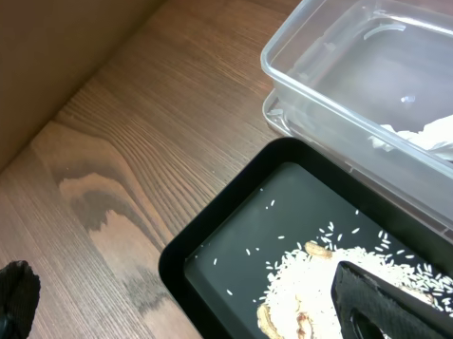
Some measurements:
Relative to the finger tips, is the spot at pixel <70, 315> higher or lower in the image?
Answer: lower
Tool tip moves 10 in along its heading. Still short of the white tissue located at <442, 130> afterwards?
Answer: no
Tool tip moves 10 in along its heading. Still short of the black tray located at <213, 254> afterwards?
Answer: no
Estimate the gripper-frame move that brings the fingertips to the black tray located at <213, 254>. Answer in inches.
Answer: 1.1 in right, 5.8 in down, 7.0 in forward
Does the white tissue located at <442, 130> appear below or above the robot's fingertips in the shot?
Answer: above
